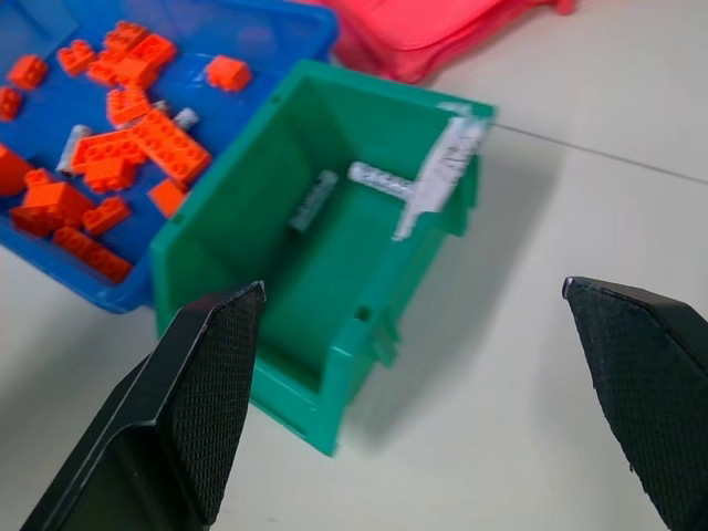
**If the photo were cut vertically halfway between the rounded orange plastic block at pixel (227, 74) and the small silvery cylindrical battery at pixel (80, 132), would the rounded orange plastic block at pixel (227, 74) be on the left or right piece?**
Right

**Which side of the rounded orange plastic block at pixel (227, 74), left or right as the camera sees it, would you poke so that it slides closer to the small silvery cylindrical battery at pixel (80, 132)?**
Right

